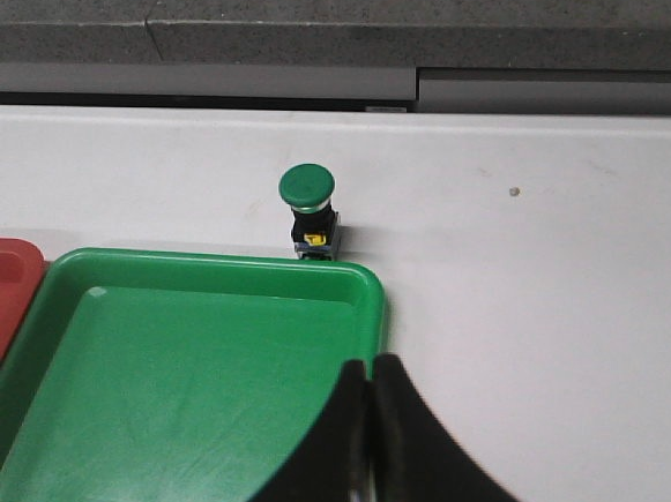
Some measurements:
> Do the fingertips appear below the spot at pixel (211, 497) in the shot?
no
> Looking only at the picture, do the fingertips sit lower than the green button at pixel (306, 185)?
yes
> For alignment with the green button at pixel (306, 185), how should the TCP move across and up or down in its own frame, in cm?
left: 4.6 centimetres / down: 2.6 centimetres
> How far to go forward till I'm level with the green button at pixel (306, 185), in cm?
about 27.9 centimetres
